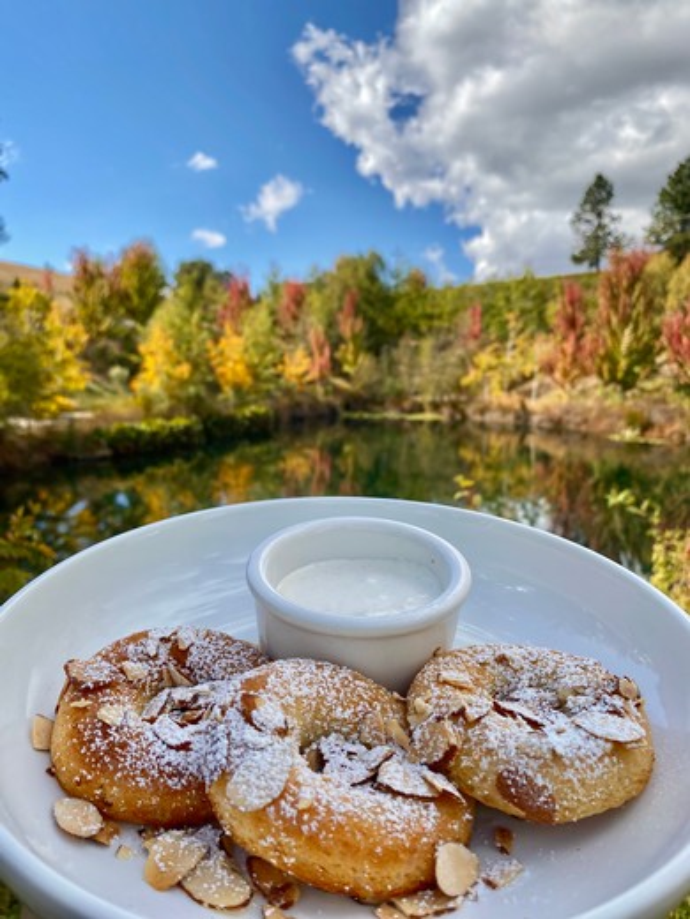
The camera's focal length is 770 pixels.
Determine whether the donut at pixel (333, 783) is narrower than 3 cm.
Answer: no
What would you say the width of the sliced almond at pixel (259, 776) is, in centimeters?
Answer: 1.3
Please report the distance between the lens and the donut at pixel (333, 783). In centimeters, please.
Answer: 19.4
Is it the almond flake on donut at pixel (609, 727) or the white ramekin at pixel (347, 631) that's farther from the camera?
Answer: white ramekin
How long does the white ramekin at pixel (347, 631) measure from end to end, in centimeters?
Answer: 7.4
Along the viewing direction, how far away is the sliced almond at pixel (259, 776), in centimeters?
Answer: 18.9
